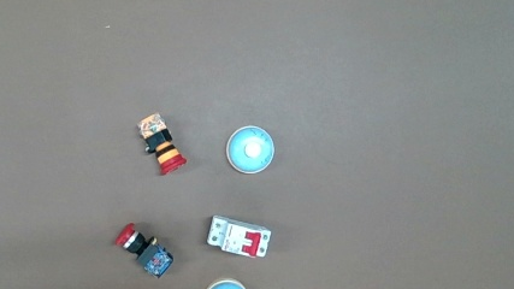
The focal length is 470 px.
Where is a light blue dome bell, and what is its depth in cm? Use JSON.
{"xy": [249, 145], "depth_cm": 60.5}
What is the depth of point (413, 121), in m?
0.644
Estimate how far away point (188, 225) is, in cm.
65.5
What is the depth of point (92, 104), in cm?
63.7
